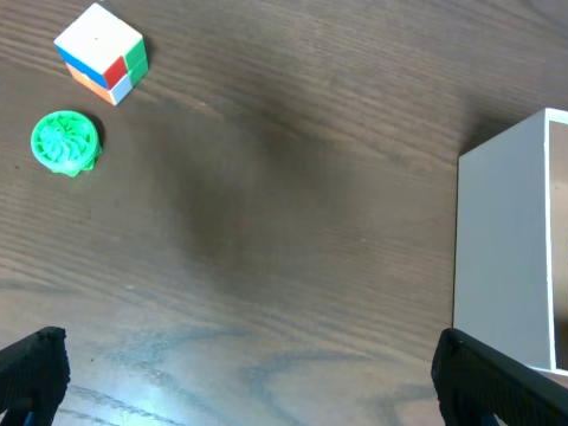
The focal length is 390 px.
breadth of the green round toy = 2.2 inches.
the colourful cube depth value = 12.0 inches.
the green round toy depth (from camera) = 12.3 inches.
